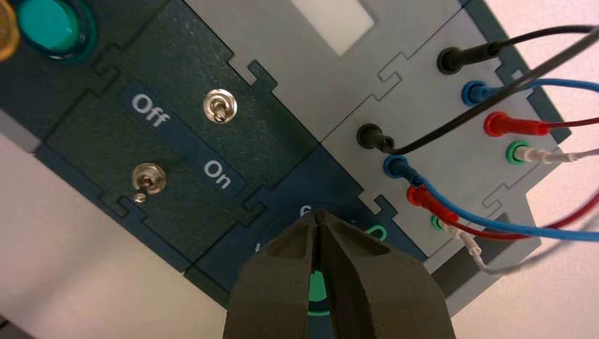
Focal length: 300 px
Of pixel x=544, y=280 and pixel x=463, y=136, which sits deeper in the scene? Reply in plain English.
Answer: It would be pixel x=544, y=280.
Of pixel x=203, y=119 and pixel x=325, y=267, which sits deeper in the scene? Reply in plain English.
Answer: It would be pixel x=203, y=119.
If I'm looking through this camera, how far away is pixel x=134, y=81? Reply in plain English.
Answer: The camera is 14.4cm from pixel x=134, y=81.
